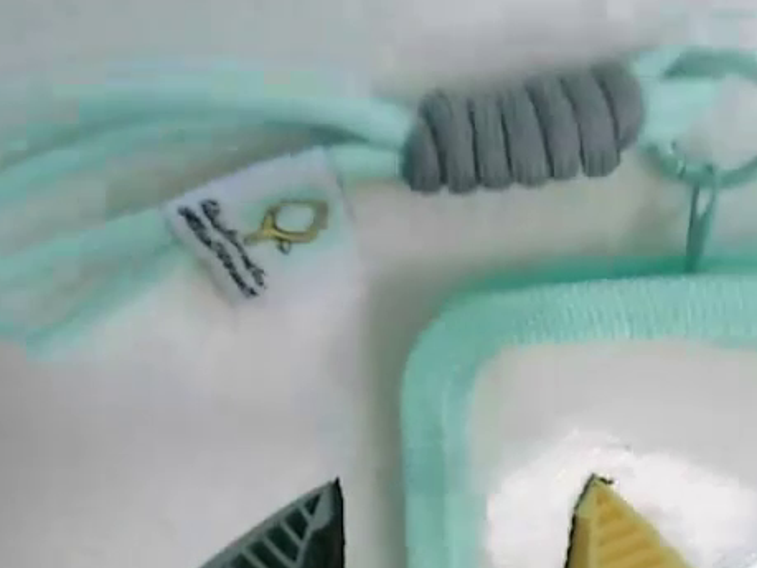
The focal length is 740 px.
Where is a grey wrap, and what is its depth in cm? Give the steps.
Position in the image: (528, 127)
Endpoints: (406, 147), (642, 113)
Span in the image = √((642 − 406)² + (147 − 113)²) = 238 px
Real span ≈ 4.3 cm
Distance from the camera = focal length × real span ÷ span in the image = 740 × 4.3 ÷ 238 = 13.4 cm
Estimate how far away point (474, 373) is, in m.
0.157
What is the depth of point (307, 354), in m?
0.152
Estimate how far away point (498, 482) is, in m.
0.166
